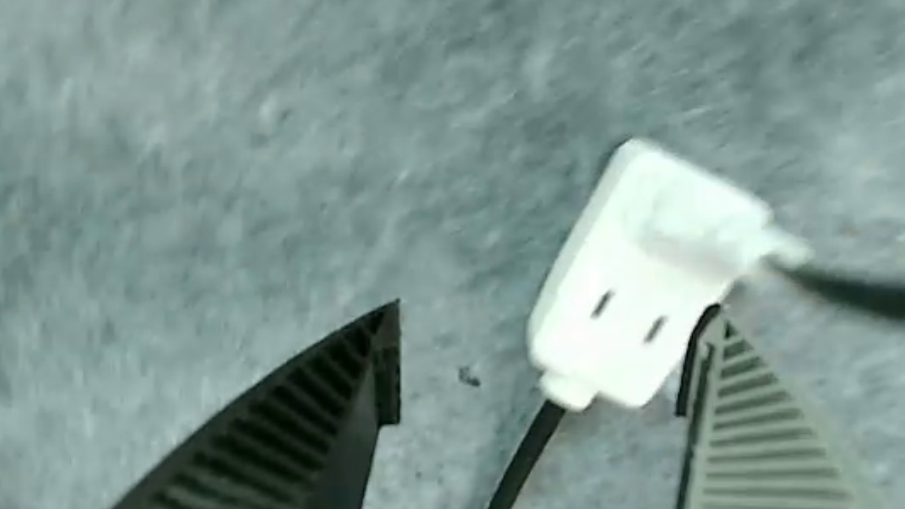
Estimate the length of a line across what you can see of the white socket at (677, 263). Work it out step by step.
Actual size ~ 4.9 cm
Edge pixels: (606, 398), (723, 179)
Apparent size = sqrt((723 - 606)**2 + (398 - 179)**2) = 248 px
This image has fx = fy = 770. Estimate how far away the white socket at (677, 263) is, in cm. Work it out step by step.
Depth = focal length * actual size / apparent size = 770 * 4.9 / 248 = 15.2 cm
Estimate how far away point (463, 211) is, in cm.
16.7
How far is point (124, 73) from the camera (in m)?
0.166
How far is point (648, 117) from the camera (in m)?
0.153
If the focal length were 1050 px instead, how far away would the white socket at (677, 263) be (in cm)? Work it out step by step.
Depth = focal length * actual size / apparent size = 1050 * 4.9 / 248 = 20.7 cm
